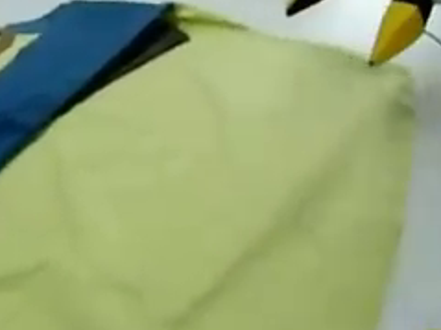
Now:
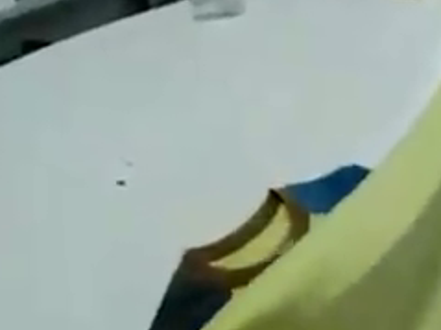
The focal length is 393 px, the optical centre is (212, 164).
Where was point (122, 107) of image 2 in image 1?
out of view
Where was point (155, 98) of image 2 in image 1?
out of view
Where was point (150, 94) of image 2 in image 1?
out of view
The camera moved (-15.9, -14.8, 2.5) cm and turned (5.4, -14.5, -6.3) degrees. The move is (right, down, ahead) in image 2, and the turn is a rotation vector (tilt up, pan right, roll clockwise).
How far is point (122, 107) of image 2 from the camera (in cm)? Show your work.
Same point in image 1: out of view, so can't triangulate
Estimated depth ≈ 59.0 cm
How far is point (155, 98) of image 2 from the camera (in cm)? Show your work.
Same point in image 1: out of view, so can't triangulate
Estimated depth ≈ 60.6 cm
